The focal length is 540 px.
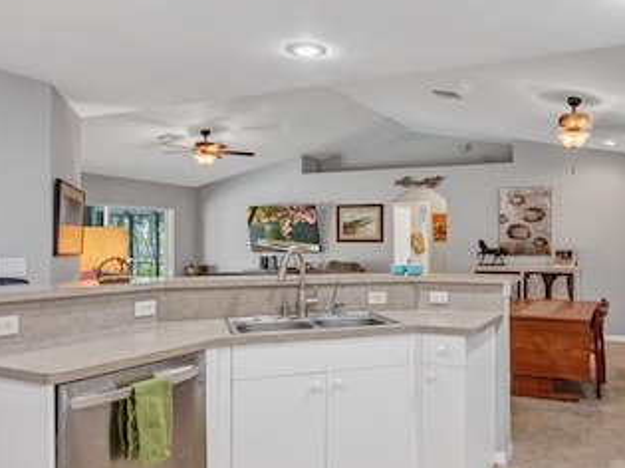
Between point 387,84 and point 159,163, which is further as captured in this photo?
point 159,163

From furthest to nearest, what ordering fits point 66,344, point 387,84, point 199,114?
1. point 199,114
2. point 387,84
3. point 66,344

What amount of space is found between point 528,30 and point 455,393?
1.90 m

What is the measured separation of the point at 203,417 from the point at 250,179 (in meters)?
7.89

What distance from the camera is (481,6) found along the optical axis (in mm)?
2521

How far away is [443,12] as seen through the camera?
2.62 m

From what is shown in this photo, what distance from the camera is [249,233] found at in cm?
985

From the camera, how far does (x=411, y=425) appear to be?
8.23 feet

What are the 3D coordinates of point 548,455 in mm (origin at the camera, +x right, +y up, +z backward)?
(1416, -1325, -2987)

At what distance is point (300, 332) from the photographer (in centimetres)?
240

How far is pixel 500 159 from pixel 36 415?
7.19 metres

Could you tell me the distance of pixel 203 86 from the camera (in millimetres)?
4111

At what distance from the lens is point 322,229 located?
9.09 meters

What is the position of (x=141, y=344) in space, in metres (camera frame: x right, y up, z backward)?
(-0.63, -0.43, -2.21)

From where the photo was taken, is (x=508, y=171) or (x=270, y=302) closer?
(x=270, y=302)

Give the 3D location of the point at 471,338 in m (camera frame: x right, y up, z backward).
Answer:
(0.77, -0.50, -2.50)

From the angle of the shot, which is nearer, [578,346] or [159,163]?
[578,346]

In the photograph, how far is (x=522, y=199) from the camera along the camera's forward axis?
7.29 m

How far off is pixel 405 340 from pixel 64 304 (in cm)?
145

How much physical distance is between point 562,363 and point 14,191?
409 cm

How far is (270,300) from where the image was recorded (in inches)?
119

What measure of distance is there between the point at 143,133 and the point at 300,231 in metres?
3.04

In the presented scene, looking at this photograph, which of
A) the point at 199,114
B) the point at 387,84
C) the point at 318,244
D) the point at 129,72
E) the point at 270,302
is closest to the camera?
the point at 270,302
